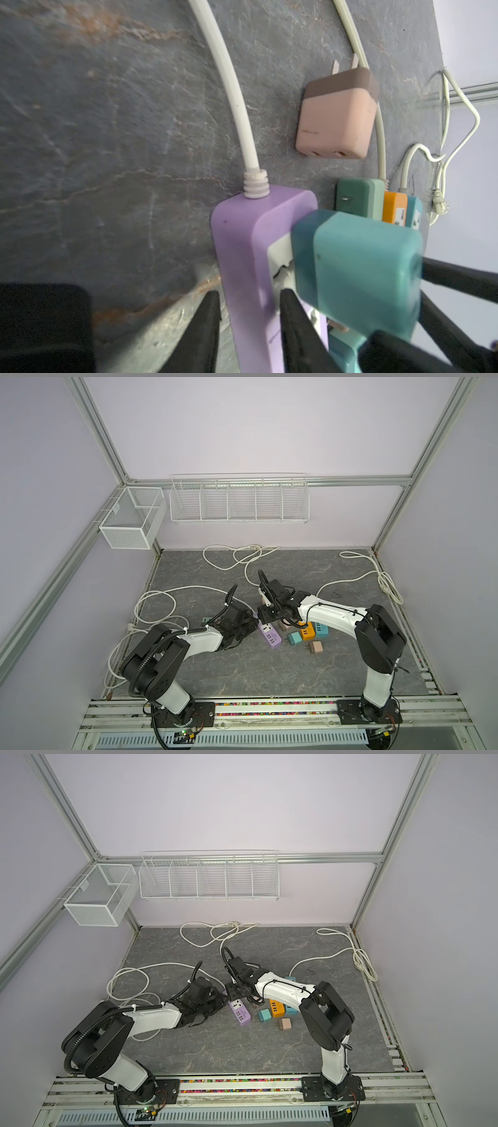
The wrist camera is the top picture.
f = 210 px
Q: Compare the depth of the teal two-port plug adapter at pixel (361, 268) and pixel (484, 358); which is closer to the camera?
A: the teal two-port plug adapter at pixel (361, 268)
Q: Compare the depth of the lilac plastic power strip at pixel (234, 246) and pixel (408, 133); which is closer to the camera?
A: the lilac plastic power strip at pixel (234, 246)
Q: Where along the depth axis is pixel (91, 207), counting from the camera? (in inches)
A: approximately 2.9 in
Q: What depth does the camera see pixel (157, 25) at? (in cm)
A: approximately 8.3 cm
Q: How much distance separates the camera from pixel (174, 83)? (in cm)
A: approximately 8.9 cm
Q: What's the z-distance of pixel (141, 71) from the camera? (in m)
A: approximately 0.080 m
